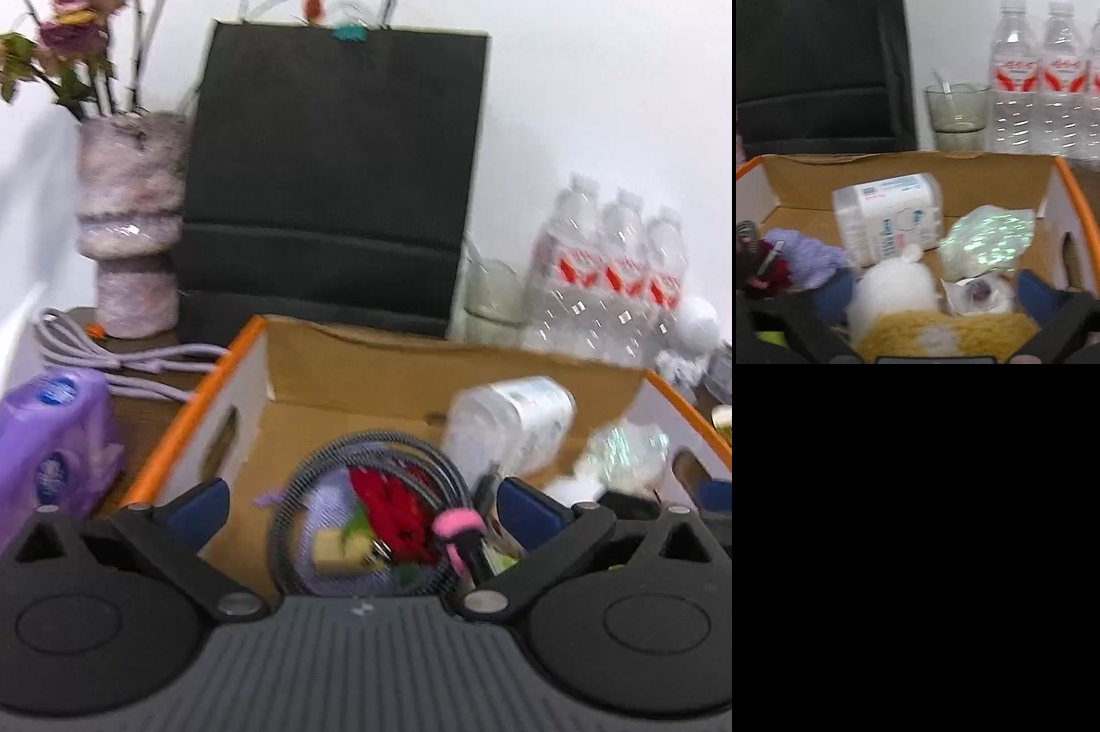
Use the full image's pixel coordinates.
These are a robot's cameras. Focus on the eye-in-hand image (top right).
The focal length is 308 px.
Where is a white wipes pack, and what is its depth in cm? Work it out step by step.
Pixel: (890, 221)
Endpoints: (839, 231), (941, 205)
Apparent size = √((941 - 839)² + (231 - 205)²) = 105 px
Physical size ≈ 8.3 cm
Depth = focal length · physical size / apparent size = 308 · 8.3 / 105 = 24.3 cm
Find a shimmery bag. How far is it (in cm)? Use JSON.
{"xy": [985, 237], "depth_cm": 20.6}
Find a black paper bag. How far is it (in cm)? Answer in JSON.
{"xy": [820, 59], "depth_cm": 32.9}
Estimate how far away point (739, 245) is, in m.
0.18
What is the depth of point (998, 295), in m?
0.18
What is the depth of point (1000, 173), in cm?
28.1
